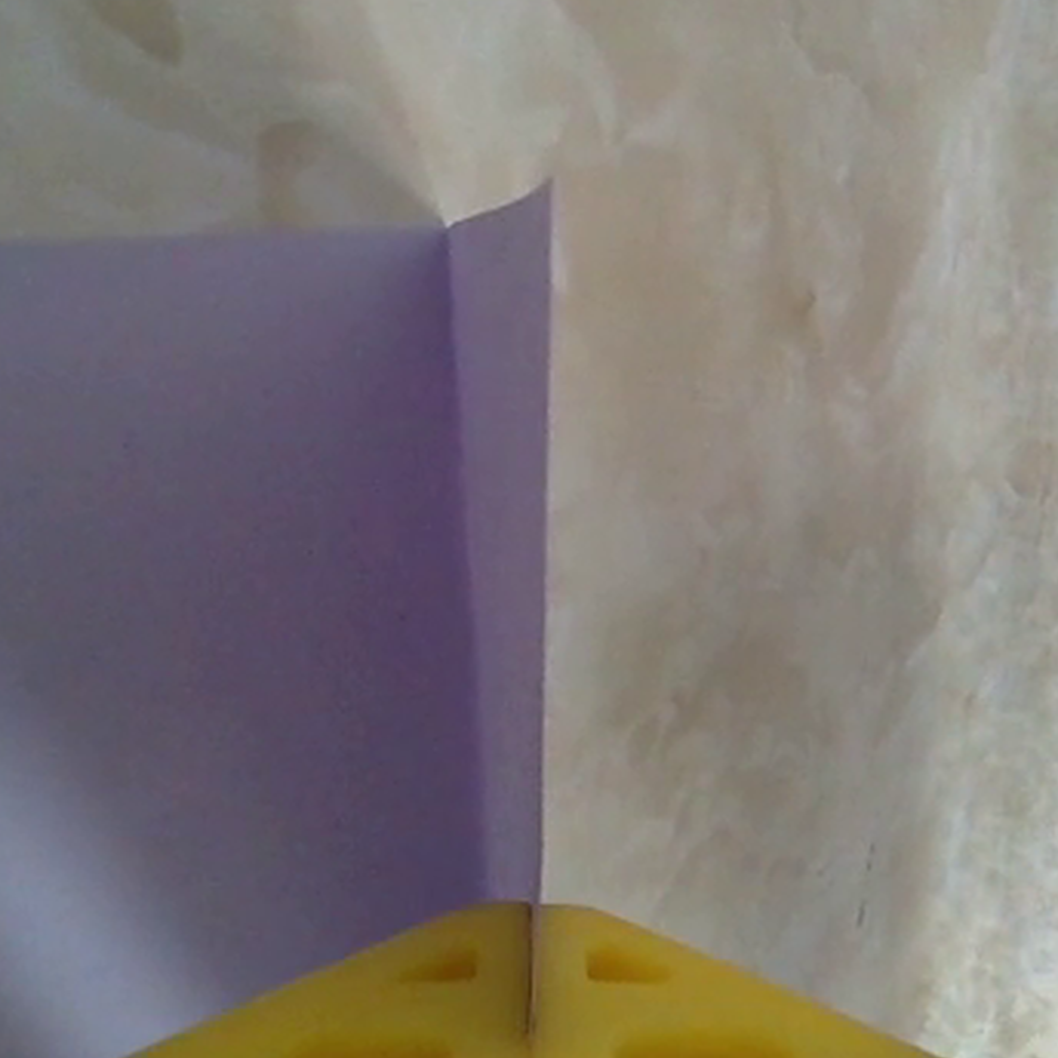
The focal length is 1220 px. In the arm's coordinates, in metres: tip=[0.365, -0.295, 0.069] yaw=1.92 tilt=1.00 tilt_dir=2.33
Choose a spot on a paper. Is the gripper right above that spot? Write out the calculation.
Paper: pixel (44, 592)
Where the gripper would land: (114, 825)
Offset right in the picture ≈ -0.007 m
Offset up in the picture ≈ 0.025 m
Picture right, in the arm's axes = (cos(yaw), sin(yaw)) = (cos(1.92), sin(1.92)) = (-0.342, 0.940)
Picture up, in the arm's axes = (-sin(yaw), cos(yaw)) = (-0.940, -0.342)
Move = offset right × picture right + offset up × picture up = -0.007 × (-0.342, 0.940) + 0.025 × (-0.940, -0.342) = (-0.021, -0.015) m
New position = tip + move = (0.365, -0.295) + (-0.021, -0.015) = (0.344, -0.310) m
Length of the move = √((-0.021)² + (-0.015)²) = 0.026 m
Lined up (within 0.02 m)? 0.026 ≥ 0.02, so no
